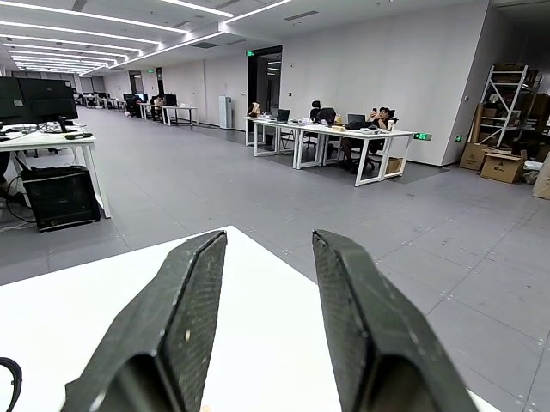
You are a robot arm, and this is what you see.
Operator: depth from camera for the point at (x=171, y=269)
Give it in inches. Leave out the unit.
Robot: 2.7
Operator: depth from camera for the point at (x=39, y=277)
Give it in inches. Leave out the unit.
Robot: 21.6
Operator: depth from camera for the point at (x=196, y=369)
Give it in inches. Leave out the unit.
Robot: 2.7
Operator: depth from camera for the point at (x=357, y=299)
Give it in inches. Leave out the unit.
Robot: 2.3
